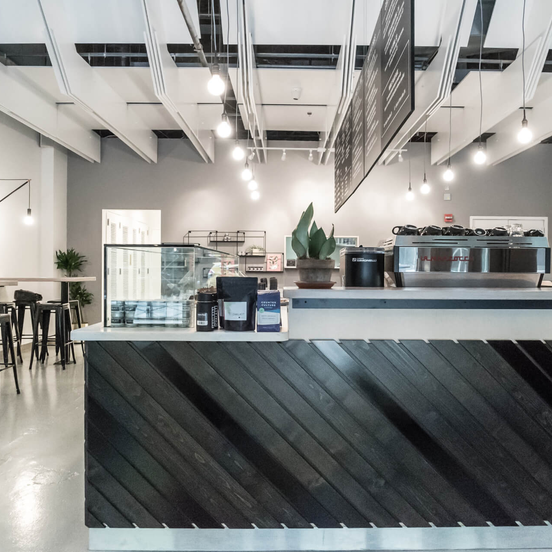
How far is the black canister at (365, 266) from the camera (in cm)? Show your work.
Edges: (340, 268), (384, 268)
True size: about 22.3 cm
Size in pixels = 384 - 340 = 44 px
Focal length: about 470 px
Depth = focal length * true size / size in pixels = 470 * 22.3 / 44 = 238.2 cm
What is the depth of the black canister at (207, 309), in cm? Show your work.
Edges: (207, 288), (207, 331)
True size: about 19.7 cm
Size in pixels = 331 - 288 = 43 px
Depth = focal length * true size / size in pixels = 470 * 19.7 / 43 = 215.3 cm
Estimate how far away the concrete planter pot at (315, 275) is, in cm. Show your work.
Edges: (295, 282), (334, 282)
True size: about 18.8 cm
Size in pixels = 334 - 295 = 39 px
Depth = focal length * true size / size in pixels = 470 * 18.8 / 39 = 226.6 cm
